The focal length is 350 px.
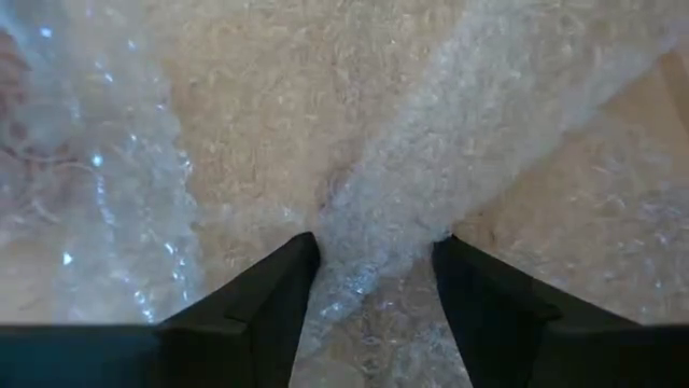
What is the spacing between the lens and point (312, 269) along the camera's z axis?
10.1cm

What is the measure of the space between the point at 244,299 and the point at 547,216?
0.275ft

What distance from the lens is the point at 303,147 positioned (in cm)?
10.7

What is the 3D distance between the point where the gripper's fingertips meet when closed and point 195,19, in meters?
0.094

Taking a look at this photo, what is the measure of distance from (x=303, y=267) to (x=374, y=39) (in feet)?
0.230

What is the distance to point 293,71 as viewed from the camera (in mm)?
108

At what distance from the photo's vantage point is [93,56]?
10.8 centimetres

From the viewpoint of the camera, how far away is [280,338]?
7.2 cm

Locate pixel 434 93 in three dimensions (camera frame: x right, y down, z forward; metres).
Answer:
(0.027, -0.030, 0.103)

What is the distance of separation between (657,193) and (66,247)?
0.174 meters

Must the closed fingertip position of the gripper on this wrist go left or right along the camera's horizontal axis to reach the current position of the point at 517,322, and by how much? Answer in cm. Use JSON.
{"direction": "right", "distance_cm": 2.2}

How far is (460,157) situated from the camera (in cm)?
10.3

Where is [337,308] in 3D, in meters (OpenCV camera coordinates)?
(-0.002, 0.034, 0.105)

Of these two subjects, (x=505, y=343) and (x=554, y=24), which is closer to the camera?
(x=505, y=343)

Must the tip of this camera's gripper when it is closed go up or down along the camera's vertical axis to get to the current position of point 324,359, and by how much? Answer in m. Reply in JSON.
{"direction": "down", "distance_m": 0.030}

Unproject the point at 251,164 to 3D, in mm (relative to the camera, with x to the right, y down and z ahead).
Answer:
(-29, -10, 108)

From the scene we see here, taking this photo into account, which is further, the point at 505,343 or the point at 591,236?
the point at 591,236

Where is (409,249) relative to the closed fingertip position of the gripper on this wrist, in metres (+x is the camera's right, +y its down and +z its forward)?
(0.009, -0.002, -0.005)

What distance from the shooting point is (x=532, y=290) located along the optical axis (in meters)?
0.070

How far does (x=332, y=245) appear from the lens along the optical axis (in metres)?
0.106

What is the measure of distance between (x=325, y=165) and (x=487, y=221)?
0.051 metres

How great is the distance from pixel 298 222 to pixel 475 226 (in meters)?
0.052

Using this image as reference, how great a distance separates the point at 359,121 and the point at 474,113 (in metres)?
0.034

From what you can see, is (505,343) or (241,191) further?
(241,191)

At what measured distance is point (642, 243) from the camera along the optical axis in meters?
0.094
